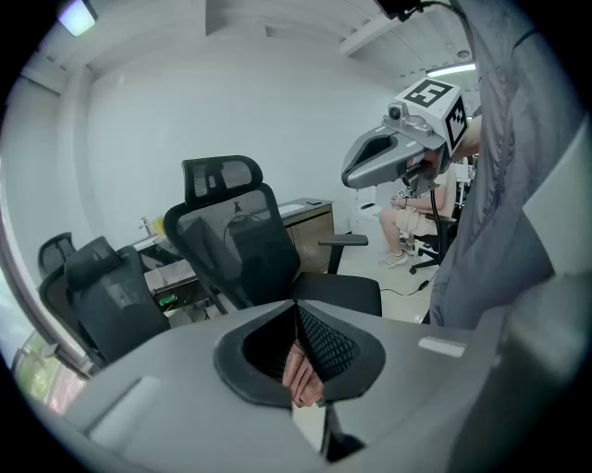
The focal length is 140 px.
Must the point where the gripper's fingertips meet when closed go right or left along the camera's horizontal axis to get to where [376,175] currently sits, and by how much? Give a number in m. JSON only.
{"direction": "right", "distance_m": 0.085}

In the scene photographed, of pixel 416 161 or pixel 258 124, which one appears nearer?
pixel 416 161

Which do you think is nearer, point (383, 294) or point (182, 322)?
point (182, 322)

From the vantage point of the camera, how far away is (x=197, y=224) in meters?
0.390

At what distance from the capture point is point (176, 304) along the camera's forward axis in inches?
32.93

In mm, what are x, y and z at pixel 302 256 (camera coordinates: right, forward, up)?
(39, 1102, -177)

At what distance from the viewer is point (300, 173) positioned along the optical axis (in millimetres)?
1383

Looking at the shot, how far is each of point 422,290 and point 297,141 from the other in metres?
1.813

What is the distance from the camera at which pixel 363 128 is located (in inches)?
59.64

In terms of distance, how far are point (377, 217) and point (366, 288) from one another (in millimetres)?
1032

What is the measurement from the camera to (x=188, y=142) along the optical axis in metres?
0.902

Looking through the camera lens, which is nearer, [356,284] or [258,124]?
[356,284]

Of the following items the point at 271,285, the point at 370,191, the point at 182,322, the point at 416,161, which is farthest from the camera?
the point at 370,191

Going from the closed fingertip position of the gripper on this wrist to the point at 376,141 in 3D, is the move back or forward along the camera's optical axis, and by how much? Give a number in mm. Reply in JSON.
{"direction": "forward", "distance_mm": 48}

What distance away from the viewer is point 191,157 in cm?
95.8

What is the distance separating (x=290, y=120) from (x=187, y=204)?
4.470 ft

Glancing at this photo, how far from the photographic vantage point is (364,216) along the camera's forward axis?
4.984ft

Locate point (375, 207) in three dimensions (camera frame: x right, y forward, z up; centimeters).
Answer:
(97.5, 160.7, 33.7)

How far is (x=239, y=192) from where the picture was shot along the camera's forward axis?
552mm

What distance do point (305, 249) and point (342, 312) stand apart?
1.019 metres

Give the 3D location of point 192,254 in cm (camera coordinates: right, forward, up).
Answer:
(-31.2, 36.2, -6.1)

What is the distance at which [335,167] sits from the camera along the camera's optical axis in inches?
60.27

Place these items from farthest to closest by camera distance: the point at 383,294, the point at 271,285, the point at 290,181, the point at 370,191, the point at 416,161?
the point at 370,191
the point at 290,181
the point at 383,294
the point at 271,285
the point at 416,161

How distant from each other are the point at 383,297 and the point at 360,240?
2.400 ft

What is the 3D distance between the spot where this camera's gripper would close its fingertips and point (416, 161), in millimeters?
190

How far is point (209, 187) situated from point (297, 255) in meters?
0.554

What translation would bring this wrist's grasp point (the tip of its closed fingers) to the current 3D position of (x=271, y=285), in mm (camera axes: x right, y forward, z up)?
(-122, 487, -173)
